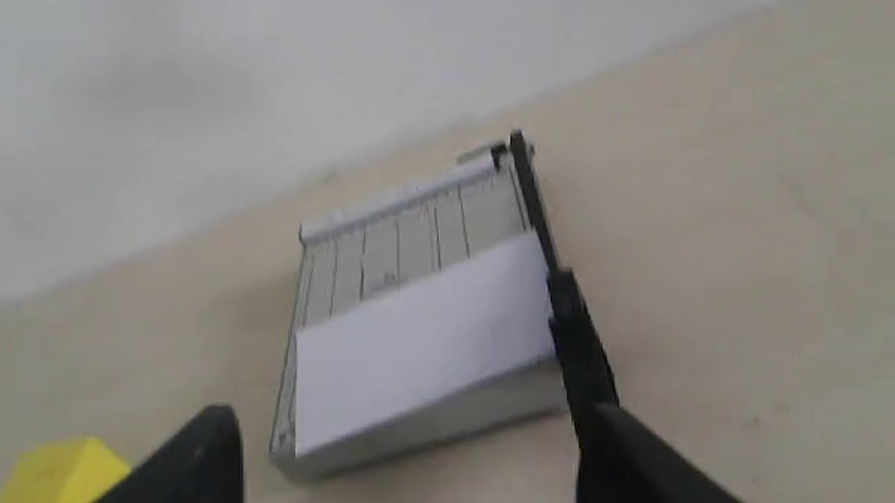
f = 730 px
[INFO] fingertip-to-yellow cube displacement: 209 millimetres left; 204 millimetres down; 269 millimetres forward
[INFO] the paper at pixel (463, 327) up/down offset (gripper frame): 111 millimetres down
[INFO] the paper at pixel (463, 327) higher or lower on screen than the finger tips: higher
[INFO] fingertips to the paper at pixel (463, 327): 300 millimetres
